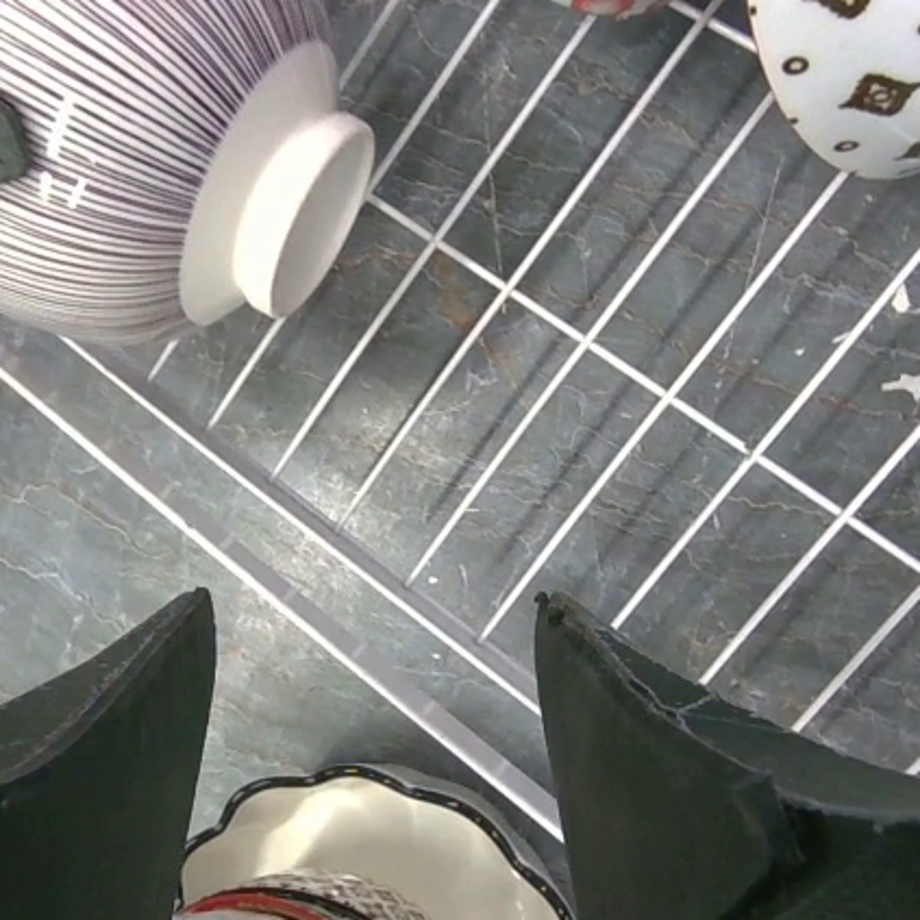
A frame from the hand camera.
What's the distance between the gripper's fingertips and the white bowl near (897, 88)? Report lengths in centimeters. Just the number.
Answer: 13.7
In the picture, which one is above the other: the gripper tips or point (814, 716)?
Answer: the gripper tips
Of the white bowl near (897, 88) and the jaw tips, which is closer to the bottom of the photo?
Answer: the jaw tips
